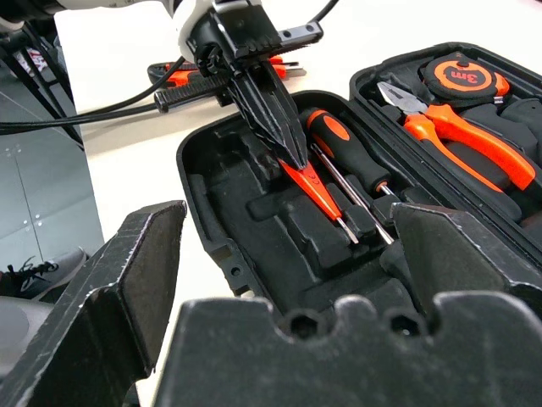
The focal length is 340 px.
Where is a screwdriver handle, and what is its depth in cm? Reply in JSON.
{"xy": [334, 137], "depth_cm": 24.1}
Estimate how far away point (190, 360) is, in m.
0.044
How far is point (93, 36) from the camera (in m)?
0.428
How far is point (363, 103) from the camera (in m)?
0.257
